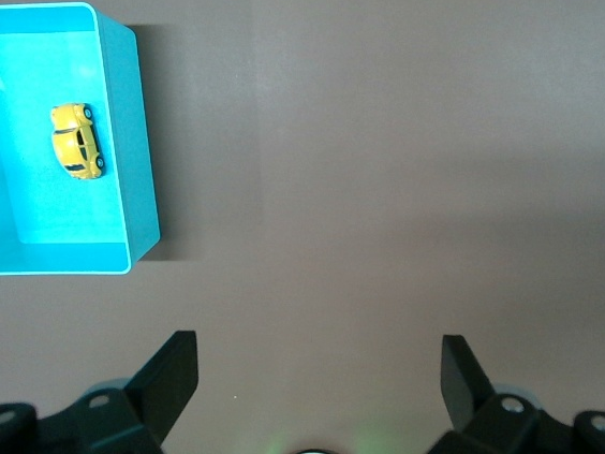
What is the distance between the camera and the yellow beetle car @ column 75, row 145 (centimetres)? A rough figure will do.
55 cm

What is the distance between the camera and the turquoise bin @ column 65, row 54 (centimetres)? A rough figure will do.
57 cm

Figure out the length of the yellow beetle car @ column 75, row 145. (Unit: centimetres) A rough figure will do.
10 cm

